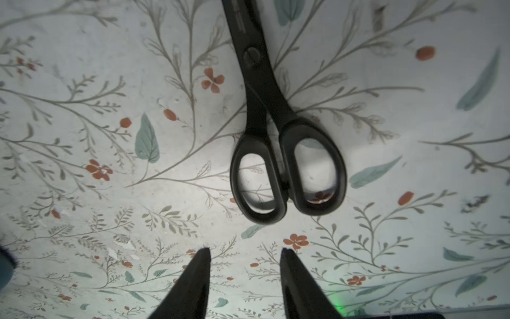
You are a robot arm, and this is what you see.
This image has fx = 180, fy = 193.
To bring the jaws onto the black-handled scissors vertically in the wrist view, the gripper should travel 0.071 m up.
In the gripper's forward direction, the gap from the tips to the black-handled scissors measures 0.035 m.
Measured left/right from the fingertips, the black-handled scissors sit 0.008 m to the right.
